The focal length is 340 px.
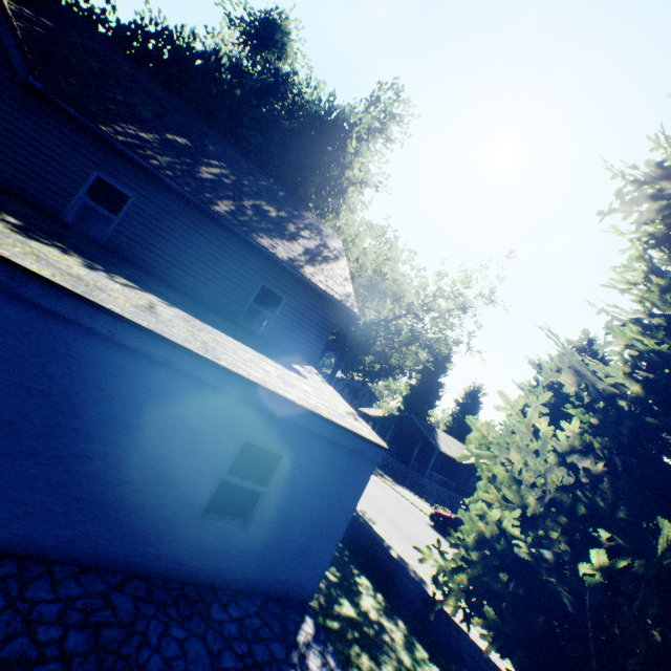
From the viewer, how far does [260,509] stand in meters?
6.15

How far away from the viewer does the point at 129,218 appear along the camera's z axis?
8.98 metres

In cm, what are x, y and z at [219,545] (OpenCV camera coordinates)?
(-202, 367, 586)

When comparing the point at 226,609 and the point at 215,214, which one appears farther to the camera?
the point at 215,214

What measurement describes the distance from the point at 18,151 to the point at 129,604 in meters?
9.75

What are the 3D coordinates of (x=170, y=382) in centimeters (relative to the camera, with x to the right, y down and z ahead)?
(-258, 73, 525)

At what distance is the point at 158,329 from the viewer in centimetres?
512

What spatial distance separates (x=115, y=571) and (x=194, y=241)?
791 cm

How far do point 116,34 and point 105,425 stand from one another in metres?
25.5

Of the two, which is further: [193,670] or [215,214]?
[215,214]

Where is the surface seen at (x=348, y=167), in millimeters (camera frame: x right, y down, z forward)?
(883, -11332, 22594)

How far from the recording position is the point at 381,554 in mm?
9906

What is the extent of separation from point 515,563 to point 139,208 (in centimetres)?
1106

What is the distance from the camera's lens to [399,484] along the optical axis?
28969 mm

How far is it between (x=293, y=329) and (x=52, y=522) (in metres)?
7.78

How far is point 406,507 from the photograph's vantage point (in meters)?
21.3

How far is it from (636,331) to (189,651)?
25.0 ft

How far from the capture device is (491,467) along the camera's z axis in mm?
6258

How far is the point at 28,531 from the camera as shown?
15.0 feet

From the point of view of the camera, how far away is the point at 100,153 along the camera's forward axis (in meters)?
8.55

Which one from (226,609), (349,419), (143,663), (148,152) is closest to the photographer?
(143,663)

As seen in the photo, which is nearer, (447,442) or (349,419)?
(349,419)

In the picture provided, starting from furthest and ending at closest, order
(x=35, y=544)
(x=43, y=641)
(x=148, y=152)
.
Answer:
(x=148, y=152)
(x=35, y=544)
(x=43, y=641)
